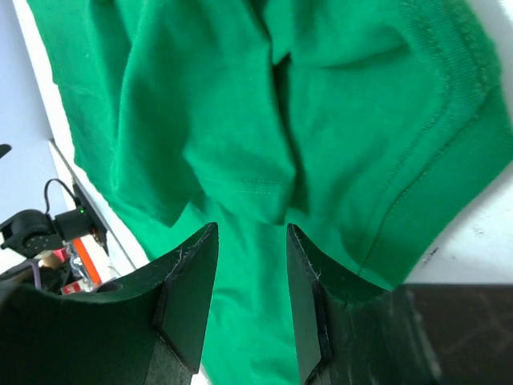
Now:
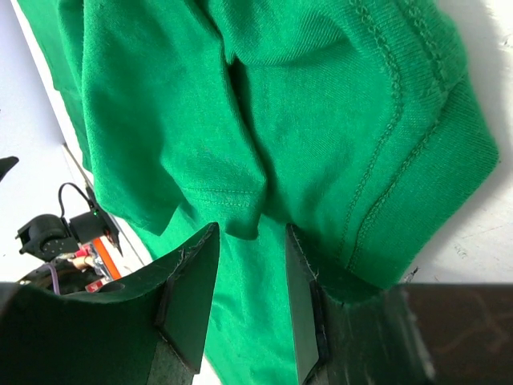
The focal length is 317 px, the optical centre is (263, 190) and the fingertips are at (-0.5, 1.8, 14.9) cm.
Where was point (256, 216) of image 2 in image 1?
[284, 204]
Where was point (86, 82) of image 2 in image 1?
[131, 72]
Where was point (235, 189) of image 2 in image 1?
[264, 179]
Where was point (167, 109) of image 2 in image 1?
[200, 104]
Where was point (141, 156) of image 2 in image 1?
[164, 148]
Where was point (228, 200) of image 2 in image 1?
[257, 189]
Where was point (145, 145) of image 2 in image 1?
[170, 138]
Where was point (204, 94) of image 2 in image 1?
[242, 91]
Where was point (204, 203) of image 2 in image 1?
[232, 192]
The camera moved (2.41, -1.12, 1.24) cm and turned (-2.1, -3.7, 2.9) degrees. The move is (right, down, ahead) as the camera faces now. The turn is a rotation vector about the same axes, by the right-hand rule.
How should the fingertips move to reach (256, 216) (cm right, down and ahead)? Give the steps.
In image 1: (284, 204)
Lens distortion: small
Without the rotation = (284, 204) rotated by (2.1, 3.7, -2.9) degrees = (305, 191)
Parallax in x = 305 − 256 = 49 px
Pixels from centre = 305 − 263 = 42 px
Depth = (focal length × move right − pixels from centre × move ahead) ÷ parallax = (317 × 2.41 − 42 × 1.24) ÷ 49 = (763.97 − 52.08) ÷ 49 = 711.89 ÷ 49 = 14.5 cm
Right of the camera = (x − centre x) × depth ÷ focal length = (256 − 263) × 14.5 ÷ 317 = -0.3 cm
Down from the camera = (y − centre y) × depth ÷ focal length = (216 − 190) × 14.5 ÷ 317 = 1.2 cm
Offset = (right, down, depth) − fingertips = (-0.3, 1.2, 14.5) − (-0.5, 1.8, 14.9) = (0.2, -0.6, -0.4) cm
Between the fingers? yes
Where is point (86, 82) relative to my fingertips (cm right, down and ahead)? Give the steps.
In image 1: (131, 72)
Lens distortion: small
Without the rotation = (131, 72) rotated by (2.1, 3.7, -2.9) degrees = (147, 68)
Parallax in x = 147 − 86 = 61 px
Pixels from centre = 147 − 263 = -116 px
Depth = (focal length × move right − pixels from centre × move ahead) ÷ parallax = (317 × 2.41 − (-116) × 1.24) ÷ 61 = (763.97 − (-143.84)) ÷ 61 = 907.81 ÷ 61 = 14.9 cm
Right of the camera = (x − centre x) × depth ÷ focal length = (86 − 263) × 14.9 ÷ 317 = -8.3 cm
Down from the camera = (y − centre y) × depth ÷ focal length = (82 − 190) × 14.9 ÷ 317 = -5.1 cm
Offset = (right, down, depth) − fingertips = (-8.3, -5.1, 14.9) − (-0.5, 1.8, 14.9) = (-7.8, -6.9, 0.0) cm
Between the fingers? no
